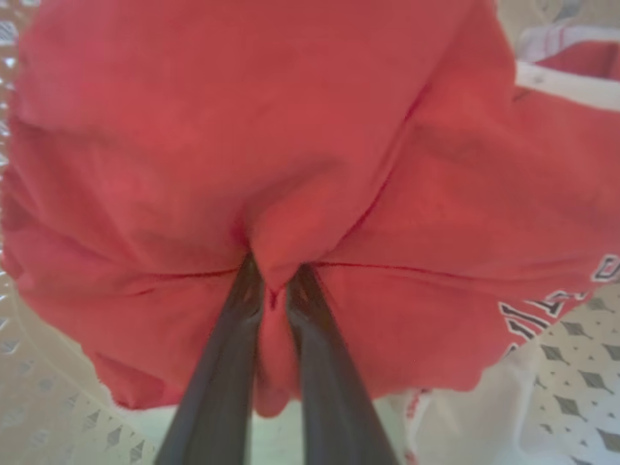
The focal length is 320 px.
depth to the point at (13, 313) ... 122 mm.
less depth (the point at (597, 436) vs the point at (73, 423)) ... The point at (73, 423).
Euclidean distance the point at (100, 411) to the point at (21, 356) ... 47 mm.
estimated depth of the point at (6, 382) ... 118 mm.
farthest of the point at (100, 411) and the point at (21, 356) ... The point at (100, 411).
